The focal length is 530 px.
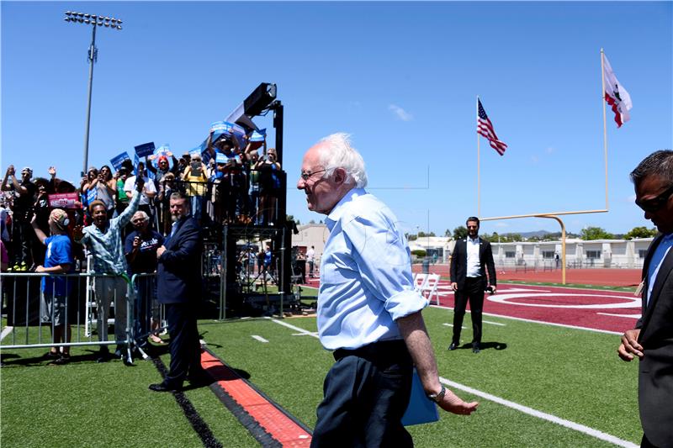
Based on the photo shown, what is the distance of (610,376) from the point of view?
6281 mm

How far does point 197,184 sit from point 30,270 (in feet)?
11.7

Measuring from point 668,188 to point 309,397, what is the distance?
391 cm

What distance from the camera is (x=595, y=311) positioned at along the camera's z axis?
12805mm

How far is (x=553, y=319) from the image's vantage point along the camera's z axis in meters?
11.4

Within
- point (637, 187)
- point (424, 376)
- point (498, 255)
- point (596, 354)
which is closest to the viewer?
point (424, 376)

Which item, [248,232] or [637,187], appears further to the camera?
[248,232]

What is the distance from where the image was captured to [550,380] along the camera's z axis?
6062 millimetres

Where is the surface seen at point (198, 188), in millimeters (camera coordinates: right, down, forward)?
(-2985, -762, 11383)

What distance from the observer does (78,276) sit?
676cm

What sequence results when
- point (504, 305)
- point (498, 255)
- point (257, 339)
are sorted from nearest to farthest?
point (257, 339) < point (504, 305) < point (498, 255)

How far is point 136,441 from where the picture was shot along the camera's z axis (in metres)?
3.97

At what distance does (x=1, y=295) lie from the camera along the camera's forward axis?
25.8ft

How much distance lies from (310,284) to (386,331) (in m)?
21.8

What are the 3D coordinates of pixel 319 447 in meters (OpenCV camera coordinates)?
(-0.07, 0.88, 2.07)

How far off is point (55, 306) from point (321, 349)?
367 cm

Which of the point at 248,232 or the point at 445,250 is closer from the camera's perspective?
the point at 248,232

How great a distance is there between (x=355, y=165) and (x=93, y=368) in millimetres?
5632

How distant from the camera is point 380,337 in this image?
2.06 meters

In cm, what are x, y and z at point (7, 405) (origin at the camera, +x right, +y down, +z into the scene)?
(-307, 170, 493)

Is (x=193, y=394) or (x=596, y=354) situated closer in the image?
(x=193, y=394)

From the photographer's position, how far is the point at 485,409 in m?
4.88

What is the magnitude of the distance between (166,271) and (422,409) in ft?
13.0
